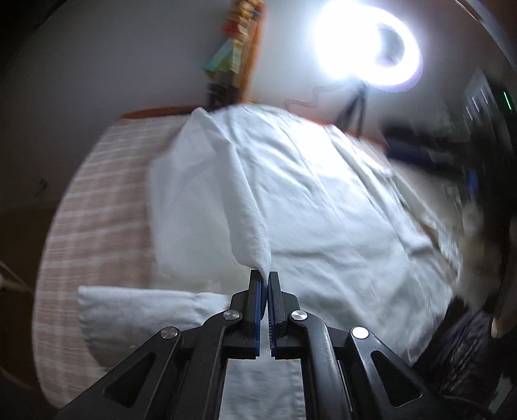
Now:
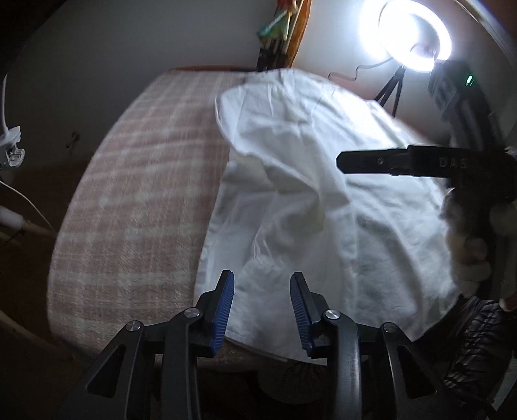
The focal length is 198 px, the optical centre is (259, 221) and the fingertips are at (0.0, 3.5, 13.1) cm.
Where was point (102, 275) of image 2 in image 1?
[72, 328]
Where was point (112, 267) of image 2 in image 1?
[79, 321]
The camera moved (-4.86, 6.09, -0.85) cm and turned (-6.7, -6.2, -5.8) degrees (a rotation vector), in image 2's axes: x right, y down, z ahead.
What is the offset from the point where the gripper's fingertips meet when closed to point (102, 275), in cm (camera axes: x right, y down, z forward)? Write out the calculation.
Match in image 1: (72, 328)
Lens distortion: too large to triangulate
Depth ≈ 12.3 cm
Right of the camera ≈ -13.3 cm
Down from the camera ≈ 4.6 cm
From the fingertips = (right, down, depth) − fingertips = (-13.3, 4.6, 12.3) − (0.0, 3.5, 13.1) = (-13.3, 1.1, -0.8) cm
Between the fingers? no
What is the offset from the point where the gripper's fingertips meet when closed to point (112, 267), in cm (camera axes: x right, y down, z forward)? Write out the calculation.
Match in image 1: (79, 321)
Lens distortion: too large to triangulate
Depth ≈ 12.9 cm
Right of the camera ≈ -12.4 cm
Down from the camera ≈ 3.9 cm
From the fingertips = (right, down, depth) − fingertips = (-12.4, 3.9, 12.9) − (0.0, 3.5, 13.1) = (-12.4, 0.4, -0.2) cm
Between the fingers? no
